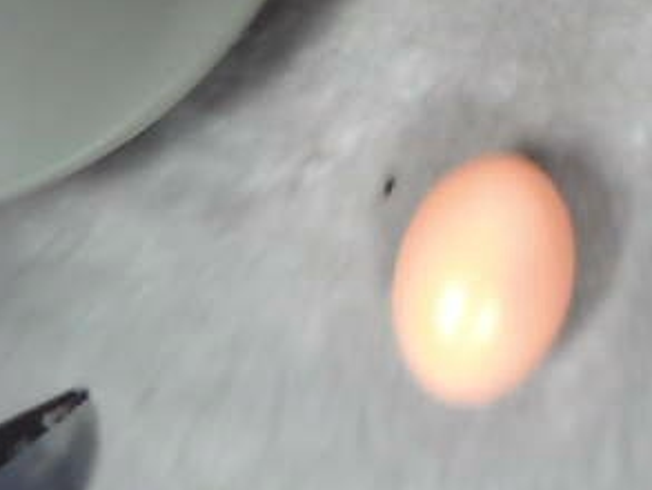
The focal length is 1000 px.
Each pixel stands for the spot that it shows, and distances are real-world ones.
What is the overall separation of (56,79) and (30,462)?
14.1 centimetres

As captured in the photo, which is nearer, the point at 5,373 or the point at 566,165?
the point at 566,165

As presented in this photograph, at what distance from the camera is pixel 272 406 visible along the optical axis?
27.7cm

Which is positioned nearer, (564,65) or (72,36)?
(72,36)

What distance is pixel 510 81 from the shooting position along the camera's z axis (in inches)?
10.55

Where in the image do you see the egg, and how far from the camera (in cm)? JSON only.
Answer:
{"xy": [483, 277], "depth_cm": 22.7}

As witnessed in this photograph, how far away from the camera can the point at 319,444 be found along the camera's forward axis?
272 millimetres

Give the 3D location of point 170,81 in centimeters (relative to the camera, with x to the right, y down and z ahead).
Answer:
(-3.9, -4.2, 26.4)

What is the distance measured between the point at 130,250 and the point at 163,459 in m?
0.060

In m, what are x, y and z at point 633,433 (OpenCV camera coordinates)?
(0.077, 0.048, 0.246)

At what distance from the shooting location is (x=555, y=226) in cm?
23.1

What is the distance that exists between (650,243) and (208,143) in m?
0.128

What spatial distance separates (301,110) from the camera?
0.940ft

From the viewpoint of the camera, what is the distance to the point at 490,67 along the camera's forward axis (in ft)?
0.887

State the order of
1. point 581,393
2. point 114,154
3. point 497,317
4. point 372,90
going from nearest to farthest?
point 497,317 < point 581,393 < point 372,90 < point 114,154

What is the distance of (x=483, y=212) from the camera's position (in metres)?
0.230

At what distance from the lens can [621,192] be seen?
10.01 inches

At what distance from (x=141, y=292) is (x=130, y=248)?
1.3cm
